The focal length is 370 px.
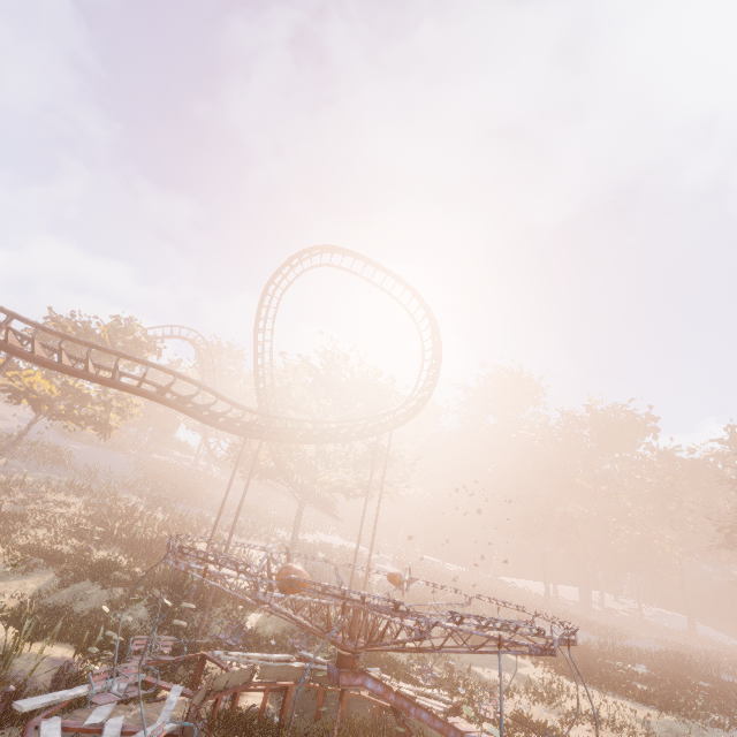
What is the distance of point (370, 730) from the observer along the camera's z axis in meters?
9.95

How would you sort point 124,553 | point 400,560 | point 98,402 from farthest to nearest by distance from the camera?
1. point 400,560
2. point 98,402
3. point 124,553

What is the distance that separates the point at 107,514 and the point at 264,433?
66.9 ft

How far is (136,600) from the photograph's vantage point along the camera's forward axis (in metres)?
12.0

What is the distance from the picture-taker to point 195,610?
17.5 m

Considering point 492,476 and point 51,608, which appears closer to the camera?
point 51,608

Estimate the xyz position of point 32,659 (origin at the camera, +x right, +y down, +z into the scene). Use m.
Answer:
(-10.08, 8.74, 11.07)

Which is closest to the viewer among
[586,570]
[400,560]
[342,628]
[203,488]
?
[342,628]

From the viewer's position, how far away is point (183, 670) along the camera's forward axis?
1299cm

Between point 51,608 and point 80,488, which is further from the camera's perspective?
point 80,488

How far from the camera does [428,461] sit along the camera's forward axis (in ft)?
203

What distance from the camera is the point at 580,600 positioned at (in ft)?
259

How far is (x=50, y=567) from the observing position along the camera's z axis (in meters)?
18.5

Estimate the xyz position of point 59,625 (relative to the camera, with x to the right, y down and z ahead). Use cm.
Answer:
(-1009, 840, 1203)

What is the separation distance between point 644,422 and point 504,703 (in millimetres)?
65475

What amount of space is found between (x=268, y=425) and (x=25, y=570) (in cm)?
1319

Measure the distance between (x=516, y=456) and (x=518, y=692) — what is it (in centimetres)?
5065

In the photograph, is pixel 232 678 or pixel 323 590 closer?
pixel 323 590

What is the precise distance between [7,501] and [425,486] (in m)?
52.3

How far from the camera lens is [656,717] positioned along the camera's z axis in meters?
15.6

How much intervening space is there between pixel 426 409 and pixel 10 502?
5331 centimetres

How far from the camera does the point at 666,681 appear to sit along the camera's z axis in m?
24.5

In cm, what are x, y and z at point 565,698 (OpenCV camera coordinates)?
(861, 1438, 1606)
